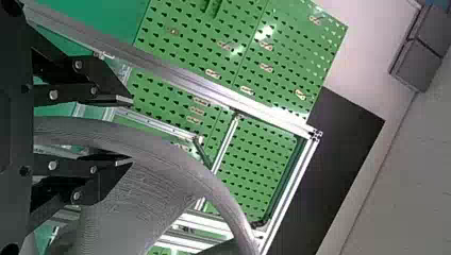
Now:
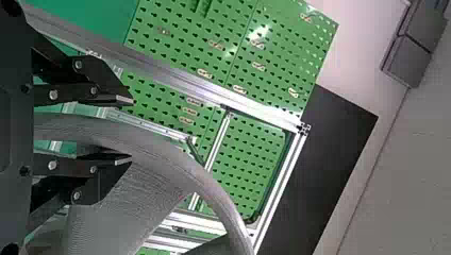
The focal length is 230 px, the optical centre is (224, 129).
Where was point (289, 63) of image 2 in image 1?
[297, 65]
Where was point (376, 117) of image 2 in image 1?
[382, 121]
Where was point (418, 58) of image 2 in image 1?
[428, 63]
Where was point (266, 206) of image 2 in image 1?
[276, 210]
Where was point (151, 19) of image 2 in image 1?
[161, 19]
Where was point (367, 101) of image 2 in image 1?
[374, 104]
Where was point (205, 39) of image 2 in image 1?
[214, 40]
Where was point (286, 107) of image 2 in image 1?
[293, 109]
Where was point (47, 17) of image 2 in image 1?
[72, 22]
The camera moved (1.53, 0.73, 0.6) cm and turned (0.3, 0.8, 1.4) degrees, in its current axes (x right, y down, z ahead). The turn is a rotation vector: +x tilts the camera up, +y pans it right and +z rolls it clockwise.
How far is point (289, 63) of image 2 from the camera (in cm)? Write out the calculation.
In image 1: (297, 65)
Lens distortion: small
With the camera's turn undone = (297, 65) rotated by (-0.3, -0.8, -1.4) degrees = (292, 65)
Disparity in x = 292 - 289 = 3 px, too small to triangulate
Depth ≈ 125.6 cm
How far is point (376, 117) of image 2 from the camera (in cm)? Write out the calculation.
In image 1: (382, 121)
Lens distortion: small
With the camera's turn undone = (382, 121) rotated by (-0.3, -0.8, -1.4) degrees = (377, 118)
Disparity in x = 377 - 376 = 1 px, too small to triangulate
Depth ≈ 159.3 cm
